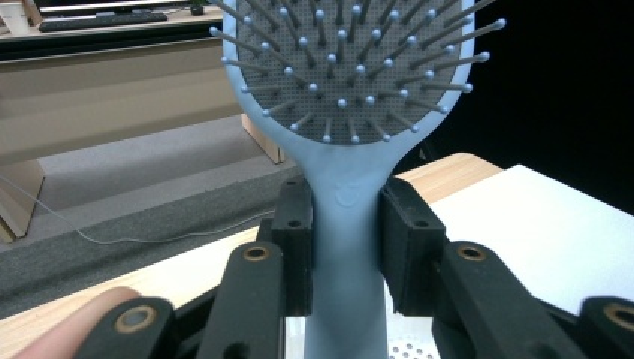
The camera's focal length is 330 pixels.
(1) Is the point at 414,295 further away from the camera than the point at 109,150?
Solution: no
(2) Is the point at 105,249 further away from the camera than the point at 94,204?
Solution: no
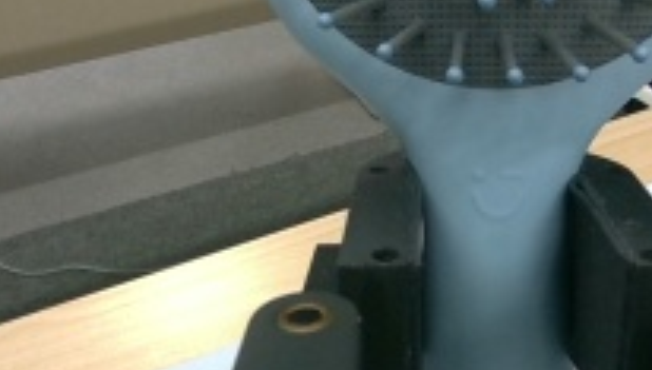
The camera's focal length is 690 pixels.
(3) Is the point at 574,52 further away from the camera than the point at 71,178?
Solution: no
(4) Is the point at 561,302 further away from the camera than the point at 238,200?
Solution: no
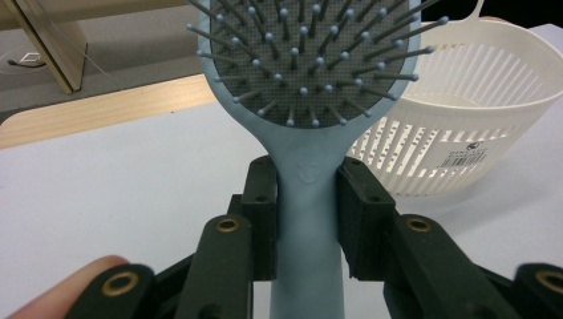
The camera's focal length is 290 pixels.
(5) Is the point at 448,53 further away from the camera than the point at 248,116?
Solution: yes
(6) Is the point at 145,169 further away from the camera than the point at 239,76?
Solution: yes
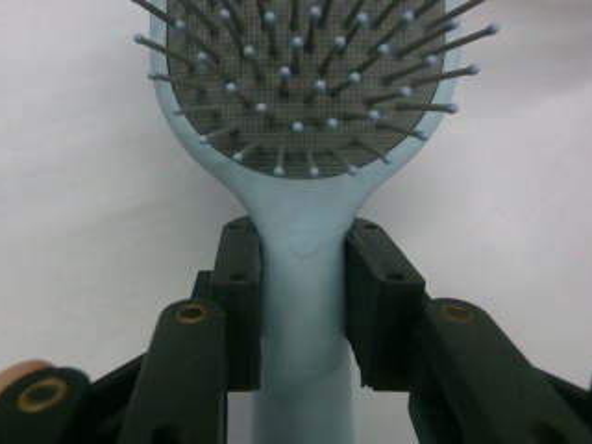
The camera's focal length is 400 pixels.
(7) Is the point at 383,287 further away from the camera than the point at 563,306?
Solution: no
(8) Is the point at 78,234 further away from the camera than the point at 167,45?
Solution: yes
